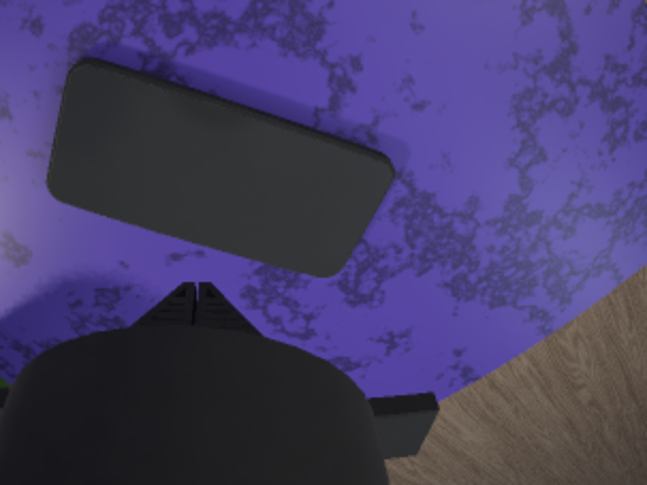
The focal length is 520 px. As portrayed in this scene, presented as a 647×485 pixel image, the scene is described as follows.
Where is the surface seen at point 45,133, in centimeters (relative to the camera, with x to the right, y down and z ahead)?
(-12.0, -4.5, 19.7)

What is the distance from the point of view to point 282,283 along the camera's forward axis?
0.865 feet

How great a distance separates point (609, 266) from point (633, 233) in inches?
0.99

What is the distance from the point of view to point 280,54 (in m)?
0.193

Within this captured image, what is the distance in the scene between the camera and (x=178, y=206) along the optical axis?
0.717ft

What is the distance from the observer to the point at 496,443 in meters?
2.179

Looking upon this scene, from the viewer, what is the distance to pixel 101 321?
26.6cm

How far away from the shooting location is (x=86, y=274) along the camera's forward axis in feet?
0.805

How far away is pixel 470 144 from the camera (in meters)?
0.230

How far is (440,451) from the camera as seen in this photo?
2.132 m

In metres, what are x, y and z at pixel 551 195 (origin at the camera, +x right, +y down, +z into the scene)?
(0.122, -0.021, 0.256)
